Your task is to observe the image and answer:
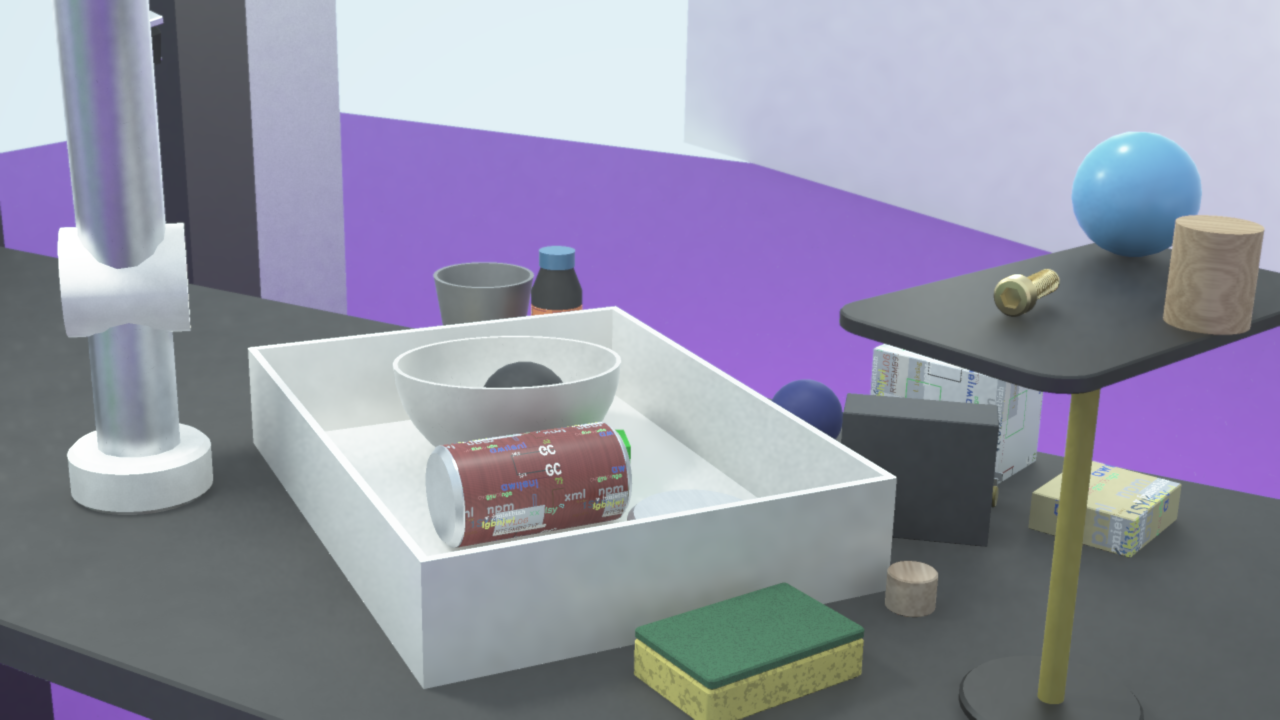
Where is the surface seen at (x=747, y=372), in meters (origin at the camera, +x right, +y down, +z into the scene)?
(0.248, 0.029, 3.651)

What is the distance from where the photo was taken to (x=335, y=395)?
1205 millimetres

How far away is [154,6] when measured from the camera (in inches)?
93.21

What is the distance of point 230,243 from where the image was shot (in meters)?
2.536

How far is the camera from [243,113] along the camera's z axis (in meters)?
2.512

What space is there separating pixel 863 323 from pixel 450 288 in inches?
25.87

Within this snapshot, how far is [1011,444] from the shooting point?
114.9 centimetres

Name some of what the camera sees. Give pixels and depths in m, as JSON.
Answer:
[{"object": "bolt", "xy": [1024, 291], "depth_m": 0.730}, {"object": "ball", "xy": [1135, 193], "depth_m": 0.817}]

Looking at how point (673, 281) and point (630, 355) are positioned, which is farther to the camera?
point (673, 281)

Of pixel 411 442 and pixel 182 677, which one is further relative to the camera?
pixel 411 442

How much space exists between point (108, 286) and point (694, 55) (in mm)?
5461

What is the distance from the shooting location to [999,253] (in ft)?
15.732

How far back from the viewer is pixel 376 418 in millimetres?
1226

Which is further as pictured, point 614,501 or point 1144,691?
point 614,501

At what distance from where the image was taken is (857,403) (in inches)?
41.34

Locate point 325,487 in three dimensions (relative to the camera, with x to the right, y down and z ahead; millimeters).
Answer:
(-199, 81, 1001)

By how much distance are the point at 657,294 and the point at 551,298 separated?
2.969 metres

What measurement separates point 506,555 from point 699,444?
0.349 m
